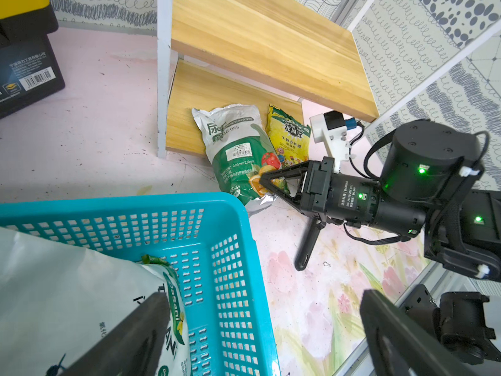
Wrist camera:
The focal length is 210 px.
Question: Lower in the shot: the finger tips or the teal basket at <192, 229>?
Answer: the finger tips

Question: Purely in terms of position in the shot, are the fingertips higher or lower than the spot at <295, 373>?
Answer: higher

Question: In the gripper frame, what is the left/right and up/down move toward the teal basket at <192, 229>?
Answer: left: 103 mm, then down: 102 mm

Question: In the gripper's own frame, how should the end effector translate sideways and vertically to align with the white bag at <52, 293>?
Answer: left: 129 mm, then down: 25 mm

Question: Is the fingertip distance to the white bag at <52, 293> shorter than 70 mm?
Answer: no

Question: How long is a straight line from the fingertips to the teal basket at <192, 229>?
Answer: ~230 mm

